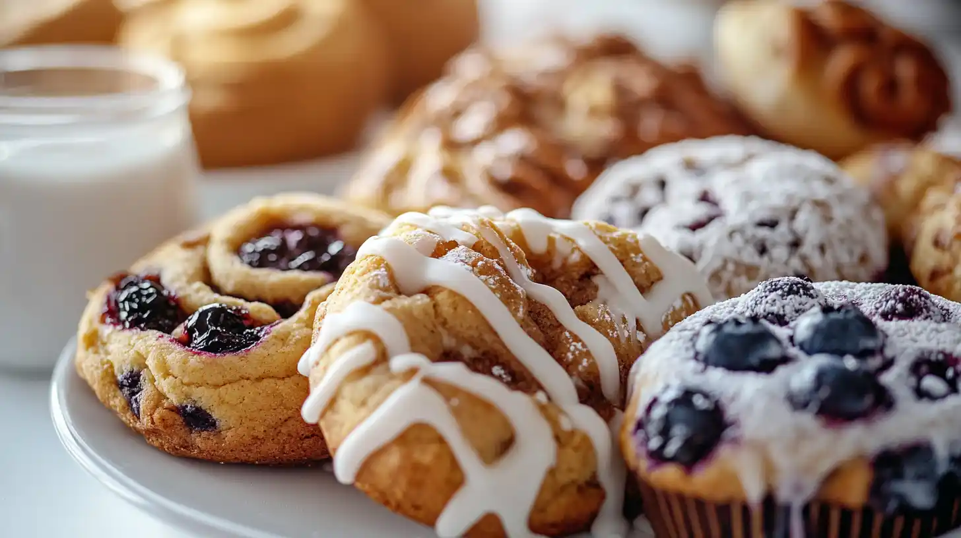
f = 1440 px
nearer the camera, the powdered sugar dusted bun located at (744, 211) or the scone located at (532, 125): The powdered sugar dusted bun
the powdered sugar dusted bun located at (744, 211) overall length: 3 in
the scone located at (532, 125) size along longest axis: 4 in
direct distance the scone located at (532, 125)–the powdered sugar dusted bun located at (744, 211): 4 in
